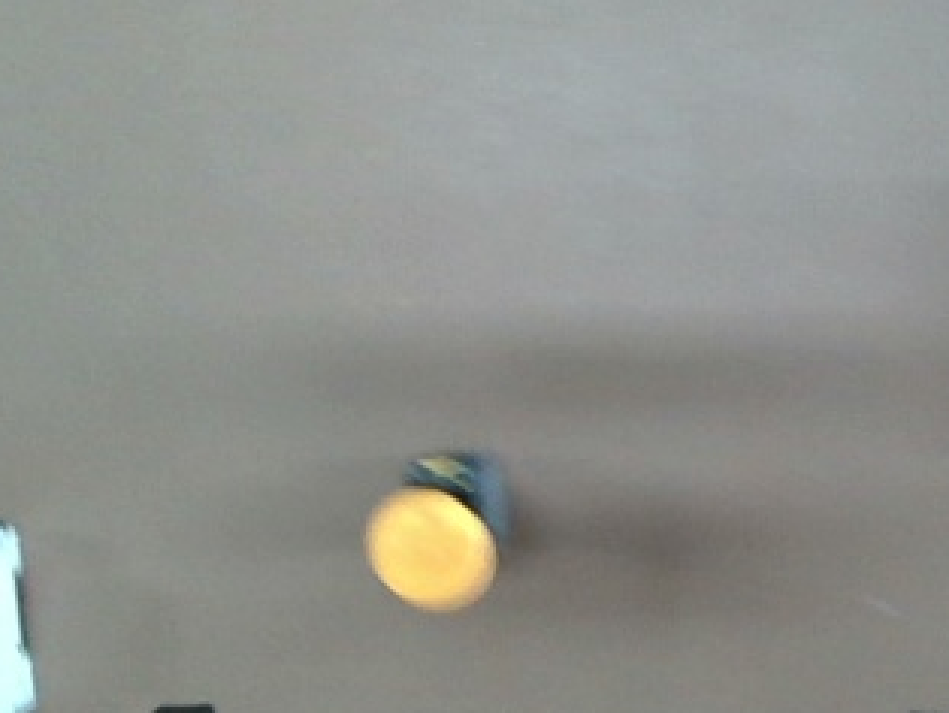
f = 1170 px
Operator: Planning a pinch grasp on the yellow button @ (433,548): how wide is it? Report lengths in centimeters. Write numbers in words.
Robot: Four centimetres.
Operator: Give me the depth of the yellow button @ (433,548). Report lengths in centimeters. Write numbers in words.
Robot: Thirty-nine centimetres.
